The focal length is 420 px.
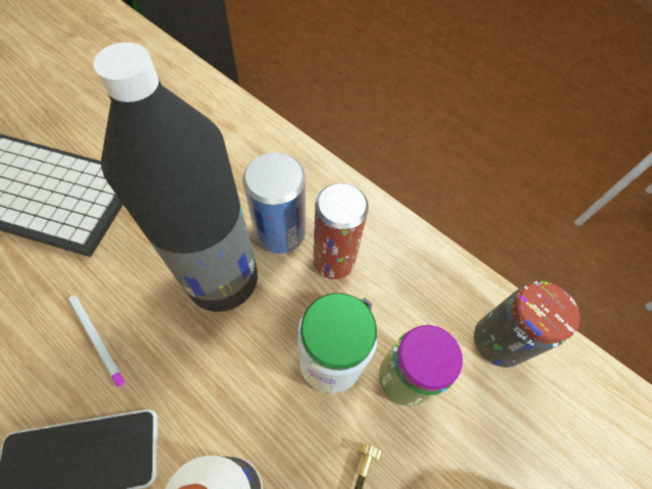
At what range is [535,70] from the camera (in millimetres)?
2034

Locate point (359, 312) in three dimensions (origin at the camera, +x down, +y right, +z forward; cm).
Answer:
(5.8, 2.9, 36.1)

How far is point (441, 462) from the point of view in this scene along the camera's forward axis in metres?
0.427

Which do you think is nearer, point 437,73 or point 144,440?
point 144,440

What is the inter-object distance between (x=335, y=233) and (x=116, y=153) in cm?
20.6

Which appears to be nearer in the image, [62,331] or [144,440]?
[144,440]

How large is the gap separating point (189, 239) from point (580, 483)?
450mm

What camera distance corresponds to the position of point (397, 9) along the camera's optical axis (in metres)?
2.208

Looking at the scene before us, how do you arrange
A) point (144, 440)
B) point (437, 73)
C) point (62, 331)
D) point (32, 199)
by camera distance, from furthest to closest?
point (437, 73) → point (32, 199) → point (62, 331) → point (144, 440)

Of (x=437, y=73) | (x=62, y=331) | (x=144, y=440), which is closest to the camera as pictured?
(x=144, y=440)

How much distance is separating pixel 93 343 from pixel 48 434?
94 mm

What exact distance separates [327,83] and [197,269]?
5.706 feet

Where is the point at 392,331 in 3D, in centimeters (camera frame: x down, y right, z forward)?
(10.2, 7.8, 48.8)

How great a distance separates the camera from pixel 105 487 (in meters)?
0.398

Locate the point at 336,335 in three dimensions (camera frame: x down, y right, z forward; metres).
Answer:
(0.076, 0.009, 0.351)

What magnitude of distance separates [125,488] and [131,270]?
0.767 feet

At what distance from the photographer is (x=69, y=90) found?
64.0 cm

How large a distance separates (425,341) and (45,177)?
0.516m

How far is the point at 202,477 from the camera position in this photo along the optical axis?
292 millimetres

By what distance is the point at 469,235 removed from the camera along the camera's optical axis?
5.223 feet

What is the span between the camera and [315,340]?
1.142ft

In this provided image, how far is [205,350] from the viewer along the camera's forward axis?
1.537ft
